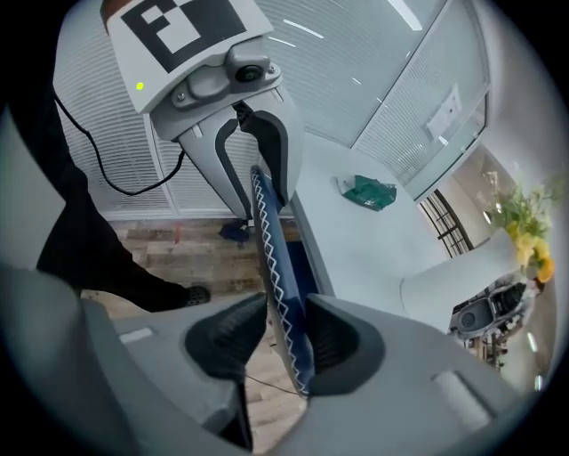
Question: How much distance separates the camera from the backrest at pixel (270,259)?
Answer: 10.8 cm

Question: How far apart, point to point, are the backrest at pixel (270,259) and the point at (235,184)?
Answer: 7.2 cm

Question: What's the length of the vector from the point at (188,280) to the point at (254,286)?
Answer: 43.9 cm

Question: Find the depth of the point at (223,118).
Answer: 7.9 cm

Question: Tell which is farther away: the point at (188,280) or the point at (220,240).
Answer: the point at (220,240)

Question: Checking: how far is the point at (235,184) from my camera right now?
Answer: 11.1 cm

Question: Could you tell me how far apart the point at (274,288) and the point at (223,118) really are?
Answer: 13.7 cm

